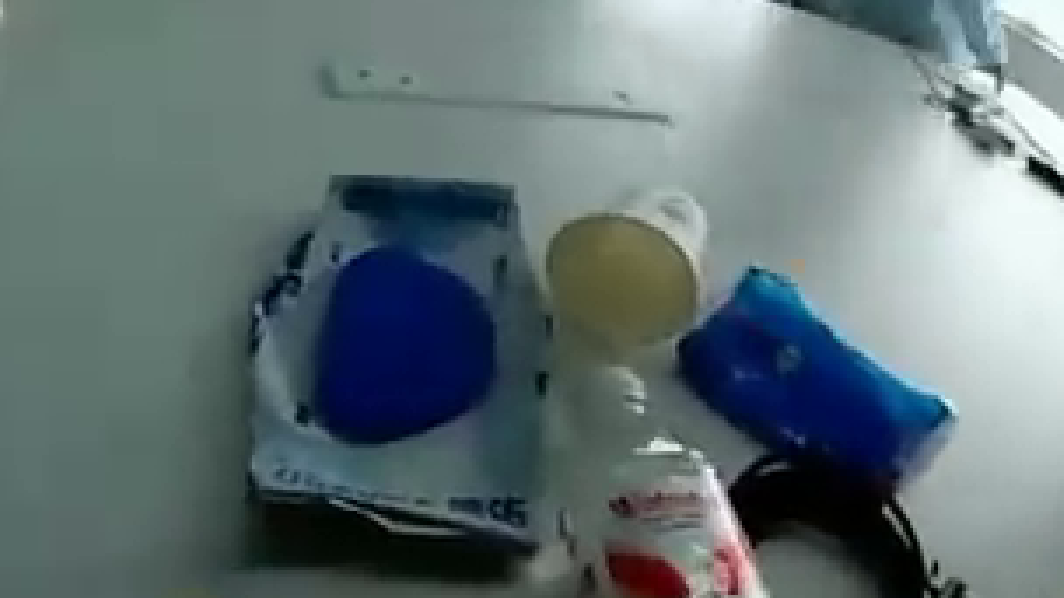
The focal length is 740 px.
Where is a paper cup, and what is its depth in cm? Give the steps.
Position in the image: (628, 260)
Edge pixels: (547, 272), (701, 272)
Apparent size = 701 - 547 = 154 px
True size ~ 7.6 cm
Depth = focal length * true size / apparent size = 740 * 7.6 / 154 = 36.5 cm
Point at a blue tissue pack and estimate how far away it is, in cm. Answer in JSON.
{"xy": [768, 365], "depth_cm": 37.3}
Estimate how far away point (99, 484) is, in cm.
21.2
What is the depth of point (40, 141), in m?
0.337
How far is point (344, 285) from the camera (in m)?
0.321
